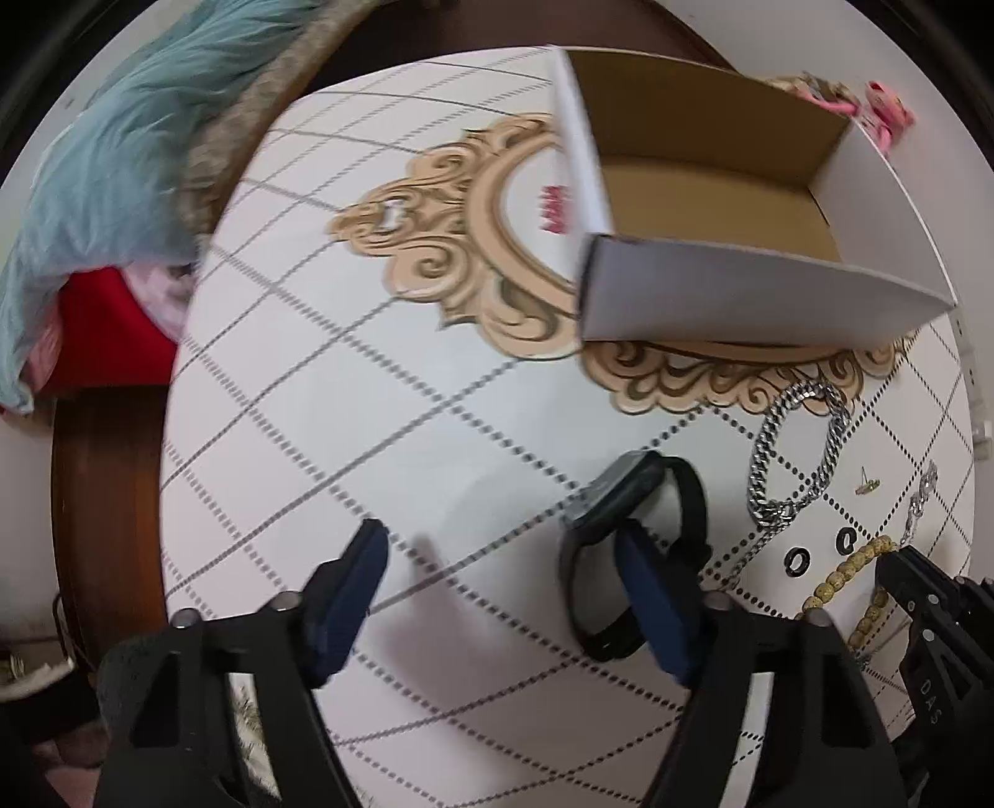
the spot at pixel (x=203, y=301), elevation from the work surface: 0.0 inches.
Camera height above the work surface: 5.6 inches.
